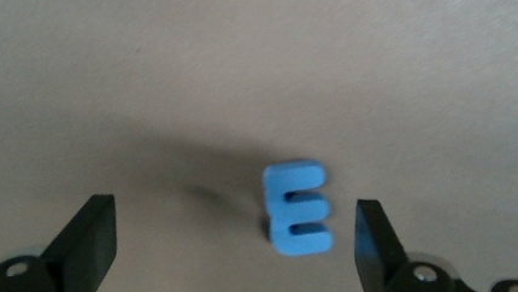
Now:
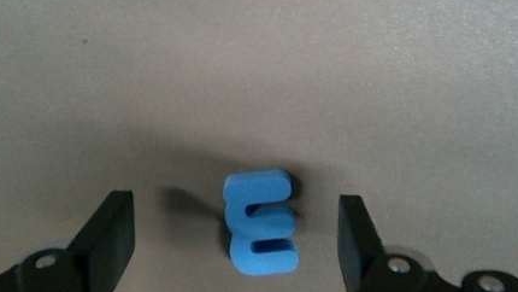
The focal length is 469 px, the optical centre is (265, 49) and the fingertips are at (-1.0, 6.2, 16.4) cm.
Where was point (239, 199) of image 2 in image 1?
[277, 187]
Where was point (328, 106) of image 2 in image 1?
[352, 103]
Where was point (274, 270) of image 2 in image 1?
[309, 251]
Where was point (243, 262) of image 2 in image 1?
[282, 243]
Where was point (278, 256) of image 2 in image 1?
[314, 238]
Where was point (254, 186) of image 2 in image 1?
[290, 175]
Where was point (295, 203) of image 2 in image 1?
[328, 190]
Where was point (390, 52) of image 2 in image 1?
[409, 52]
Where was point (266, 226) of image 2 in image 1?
[302, 211]
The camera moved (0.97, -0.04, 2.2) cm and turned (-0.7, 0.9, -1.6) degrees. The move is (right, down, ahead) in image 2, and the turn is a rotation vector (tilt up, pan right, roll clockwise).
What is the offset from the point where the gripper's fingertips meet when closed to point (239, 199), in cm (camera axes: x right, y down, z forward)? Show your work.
Match in image 1: (277, 187)
Lens distortion: small
Corrected for the turn = (277, 187) rotated by (0.7, -0.9, 1.6) degrees = (266, 181)
Parallax in x = 266 - 239 = 27 px
Pixels from centre = 266 - 265 = 1 px
Depth = (focal length * move right - pixels from centre * move ahead) / parallax = (469 * 0.97 - 1 * 2.2) / 27 = (454.93 - 2.2) / 27 = 452.73 / 27 = 16.8 cm
Right of the camera = (x - centre x) * depth / focal length = (239 - 265) * 16.8 / 469 = -0.9 cm
Down from the camera = (y - centre y) * depth / focal length = (199 - 49) * 16.8 / 469 = 5.4 cm
Offset = (right, down, depth) - fingertips = (-0.9, 5.4, 16.8) - (-1.0, 6.2, 16.4) = (0.1, -0.8, 0.4) cm
Is that point where the fingertips would close? yes
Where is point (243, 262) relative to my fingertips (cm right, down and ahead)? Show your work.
Match in image 1: (282, 243)
Lens distortion: small
Corrected for the turn = (282, 243) rotated by (0.7, -0.9, 1.6) degrees = (269, 237)
Parallax in x = 269 - 243 = 26 px
Pixels from centre = 269 - 265 = 4 px
Depth = (focal length * move right - pixels from centre * move ahead) / parallax = (469 * 0.97 - 4 * 2.2) / 26 = (454.93 - 8.8) / 26 = 446.13 / 26 = 17.2 cm
Right of the camera = (x - centre x) * depth / focal length = (243 - 265) * 17.2 / 469 = -0.8 cm
Down from the camera = (y - centre y) * depth / focal length = (262 - 49) * 17.2 / 469 = 7.8 cm
Offset = (right, down, depth) - fingertips = (-0.8, 7.8, 17.2) - (-1.0, 6.2, 16.4) = (0.2, 1.6, 0.8) cm
Is that point where the fingertips would close? maybe
